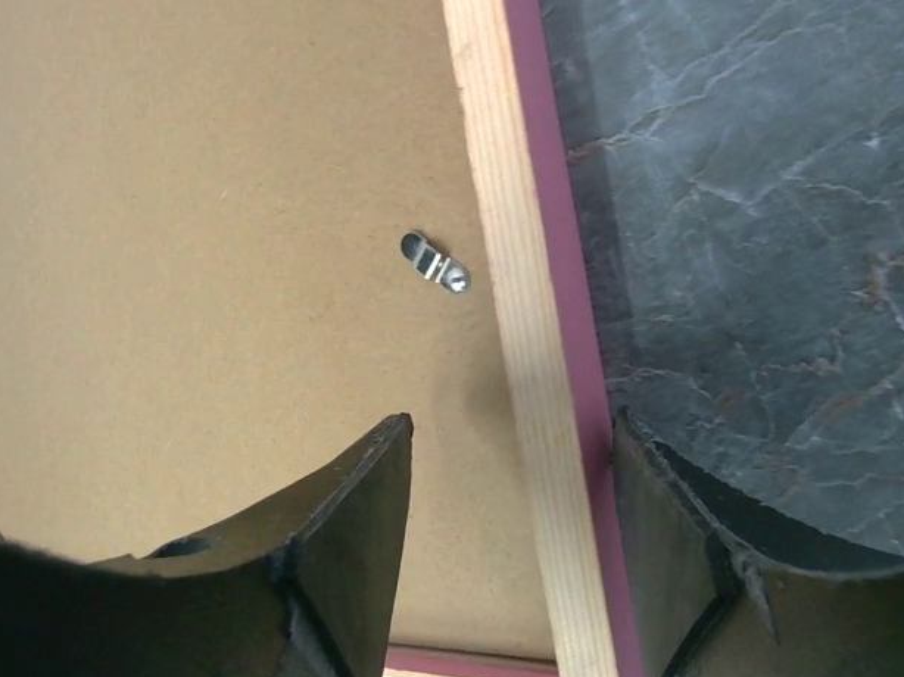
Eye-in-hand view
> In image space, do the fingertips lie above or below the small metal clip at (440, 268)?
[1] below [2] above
1
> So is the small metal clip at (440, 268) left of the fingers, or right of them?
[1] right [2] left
2
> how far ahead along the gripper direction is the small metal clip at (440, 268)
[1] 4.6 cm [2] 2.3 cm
1
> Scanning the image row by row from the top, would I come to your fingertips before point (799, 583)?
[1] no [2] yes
2
